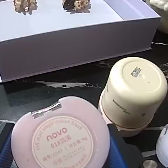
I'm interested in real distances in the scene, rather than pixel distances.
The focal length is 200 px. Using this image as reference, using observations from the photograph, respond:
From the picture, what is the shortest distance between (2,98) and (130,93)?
5.50 inches

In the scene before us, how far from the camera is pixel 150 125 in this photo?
20.6 centimetres

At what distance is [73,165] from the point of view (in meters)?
0.096

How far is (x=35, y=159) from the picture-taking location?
0.095 meters

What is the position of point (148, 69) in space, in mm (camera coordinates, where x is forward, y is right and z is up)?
(165, 57, 12)

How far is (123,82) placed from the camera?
0.501 feet

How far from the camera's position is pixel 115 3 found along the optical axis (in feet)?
1.094

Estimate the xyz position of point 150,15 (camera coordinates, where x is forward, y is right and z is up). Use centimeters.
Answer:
(26.4, 10.0, 9.8)

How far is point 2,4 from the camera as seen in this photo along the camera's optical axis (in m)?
0.329

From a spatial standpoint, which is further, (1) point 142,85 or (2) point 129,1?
(2) point 129,1

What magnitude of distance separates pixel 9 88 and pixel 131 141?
0.149 m

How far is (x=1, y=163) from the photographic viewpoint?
3.19 inches

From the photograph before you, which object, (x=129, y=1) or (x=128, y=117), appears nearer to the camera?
(x=128, y=117)

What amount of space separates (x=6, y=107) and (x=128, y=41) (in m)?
0.176

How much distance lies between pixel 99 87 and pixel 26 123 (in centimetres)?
13.8

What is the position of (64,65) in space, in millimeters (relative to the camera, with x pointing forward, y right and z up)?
(241, -25, 23)

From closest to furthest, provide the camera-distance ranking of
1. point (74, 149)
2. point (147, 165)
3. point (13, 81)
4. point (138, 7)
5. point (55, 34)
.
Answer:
point (147, 165)
point (74, 149)
point (55, 34)
point (13, 81)
point (138, 7)

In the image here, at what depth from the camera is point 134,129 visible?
176 millimetres

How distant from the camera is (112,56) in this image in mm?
264

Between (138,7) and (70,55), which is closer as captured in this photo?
(70,55)

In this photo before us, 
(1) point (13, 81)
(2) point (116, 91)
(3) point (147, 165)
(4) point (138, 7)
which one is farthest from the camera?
(4) point (138, 7)

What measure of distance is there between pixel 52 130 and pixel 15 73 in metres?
0.134
